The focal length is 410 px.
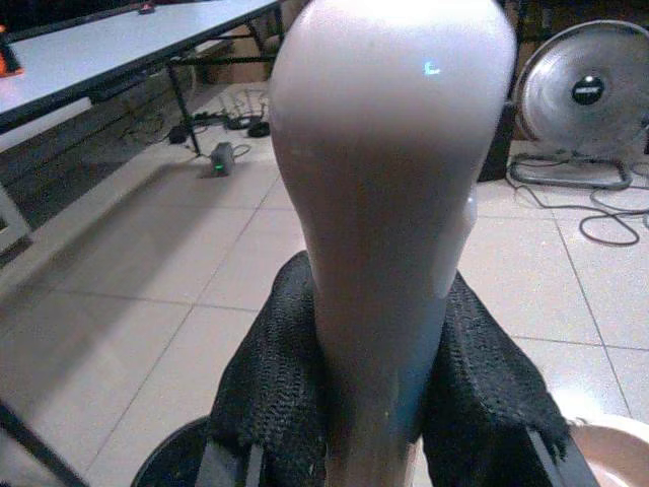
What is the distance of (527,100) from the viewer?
53.26 inches

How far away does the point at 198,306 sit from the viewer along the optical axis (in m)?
1.108

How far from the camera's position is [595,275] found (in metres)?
1.066

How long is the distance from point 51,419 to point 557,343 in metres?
1.123

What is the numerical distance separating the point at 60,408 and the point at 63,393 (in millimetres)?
39

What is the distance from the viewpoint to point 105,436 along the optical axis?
84.8cm

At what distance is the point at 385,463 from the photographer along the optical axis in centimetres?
7.0

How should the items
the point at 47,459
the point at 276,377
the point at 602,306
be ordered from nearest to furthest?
the point at 276,377 < the point at 47,459 < the point at 602,306

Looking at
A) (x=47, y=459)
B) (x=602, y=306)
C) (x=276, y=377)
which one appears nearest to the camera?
(x=276, y=377)

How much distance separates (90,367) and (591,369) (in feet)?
3.707

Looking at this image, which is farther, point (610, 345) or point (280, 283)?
point (610, 345)

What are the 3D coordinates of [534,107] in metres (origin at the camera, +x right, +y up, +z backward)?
(0.676, 0.460, -1.346)

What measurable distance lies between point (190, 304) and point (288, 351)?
112.3cm

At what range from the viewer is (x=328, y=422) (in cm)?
6.5

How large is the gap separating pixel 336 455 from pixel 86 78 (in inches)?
31.94

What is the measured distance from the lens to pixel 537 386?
0.202ft

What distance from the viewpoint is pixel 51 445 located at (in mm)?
840

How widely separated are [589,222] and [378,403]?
1408 mm

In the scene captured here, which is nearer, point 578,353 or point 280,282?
point 280,282

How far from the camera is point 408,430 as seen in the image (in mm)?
68

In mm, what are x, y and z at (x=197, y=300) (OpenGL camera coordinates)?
(-359, -146, -1127)

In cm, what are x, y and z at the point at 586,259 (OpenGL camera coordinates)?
(69.6, -3.2, -111.1)

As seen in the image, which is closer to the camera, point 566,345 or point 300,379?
point 300,379
